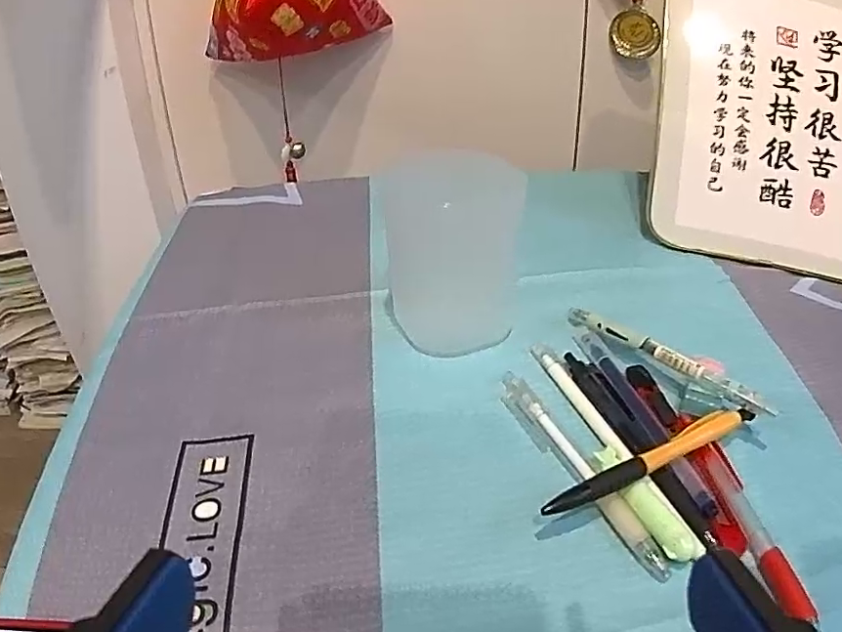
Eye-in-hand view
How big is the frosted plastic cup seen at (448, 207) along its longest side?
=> 11.1 cm
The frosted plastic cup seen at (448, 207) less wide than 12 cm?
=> Yes
